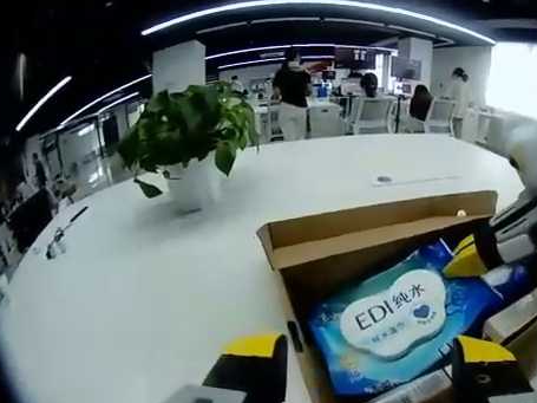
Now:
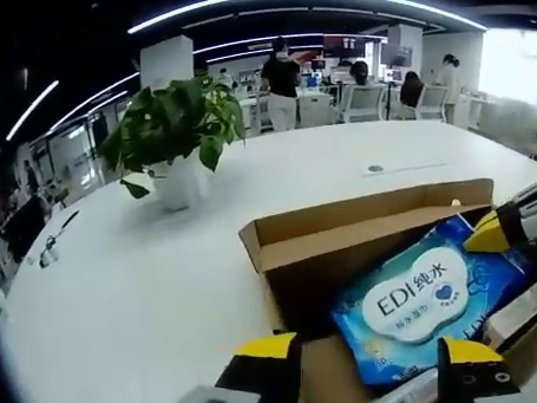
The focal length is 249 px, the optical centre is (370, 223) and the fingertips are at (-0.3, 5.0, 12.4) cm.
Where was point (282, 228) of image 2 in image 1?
[295, 232]
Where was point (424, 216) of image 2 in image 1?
[432, 225]
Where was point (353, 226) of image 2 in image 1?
[364, 232]
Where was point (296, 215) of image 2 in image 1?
[309, 220]
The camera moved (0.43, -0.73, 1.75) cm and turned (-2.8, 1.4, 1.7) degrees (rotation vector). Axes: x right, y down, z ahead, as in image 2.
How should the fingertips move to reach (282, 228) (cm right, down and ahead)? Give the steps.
Same point in image 1: (295, 232)
Lens distortion: small
Without the rotation = (295, 232) rotated by (2.8, -1.4, -1.7) degrees = (288, 222)
Shift in x = 288 - 282 = 6 px, too small to triangulate
Depth by eye ~ 34.4 cm
Right of the camera ~ -12.7 cm
Down from the camera ~ 0.8 cm
From the fingertips = (right, down, depth) - fingertips = (-12.7, 0.8, 34.4) - (-0.3, 5.0, 12.4) = (-12.4, -4.2, 22.0) cm
If I closed now, would that point be between the fingertips? no
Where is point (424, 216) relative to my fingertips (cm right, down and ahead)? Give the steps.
Same point in image 1: (432, 225)
Lens distortion: small
Without the rotation = (432, 225) rotated by (2.8, -1.4, -1.7) degrees = (425, 211)
Shift in y = 211 - 216 = -5 px, too small to triangulate
Depth by eye ~ 31.6 cm
Right of the camera = (x - centre x) * depth / focal length = (424 - 370) * 31.6 / 249 = 6.9 cm
Down from the camera = (y - centre y) * depth / focal length = (216 - 223) * 31.6 / 249 = -0.9 cm
From the fingertips = (right, down, depth) - fingertips = (6.9, -0.9, 31.6) - (-0.3, 5.0, 12.4) = (7.2, -5.9, 19.2) cm
If I closed now, would that point be between the fingertips? no
